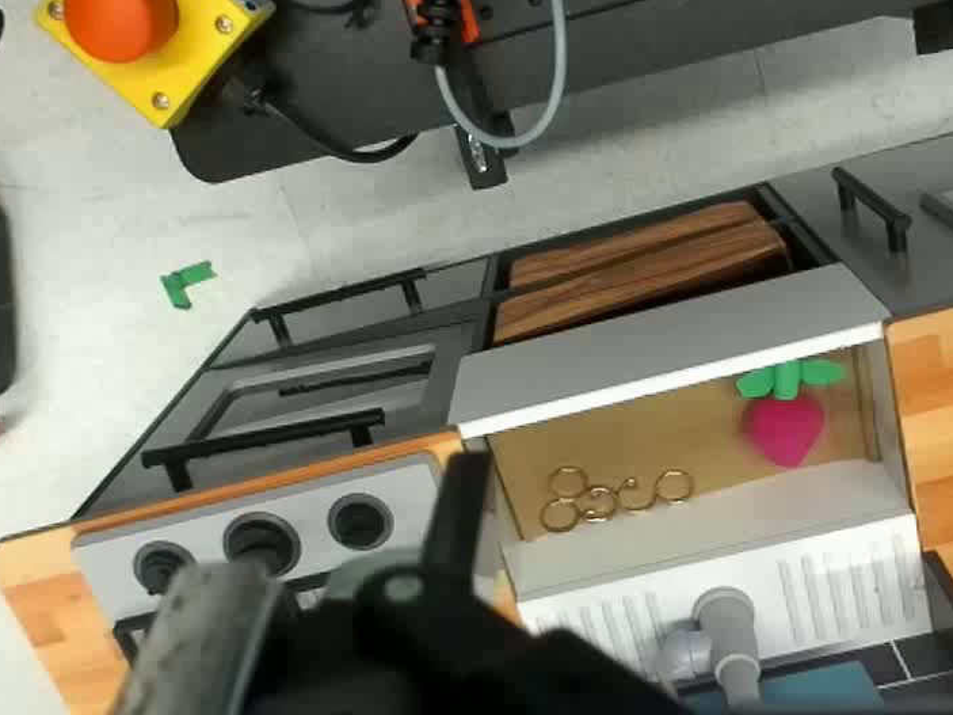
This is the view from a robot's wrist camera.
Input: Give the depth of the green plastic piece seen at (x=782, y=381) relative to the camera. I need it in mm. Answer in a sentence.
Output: Relative to the camera, the green plastic piece seen at (x=782, y=381) sits at a depth of 806 mm.
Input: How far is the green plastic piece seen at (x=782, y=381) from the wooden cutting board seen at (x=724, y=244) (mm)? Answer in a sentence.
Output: The Euclidean distance from the green plastic piece seen at (x=782, y=381) to the wooden cutting board seen at (x=724, y=244) measures 306 mm.
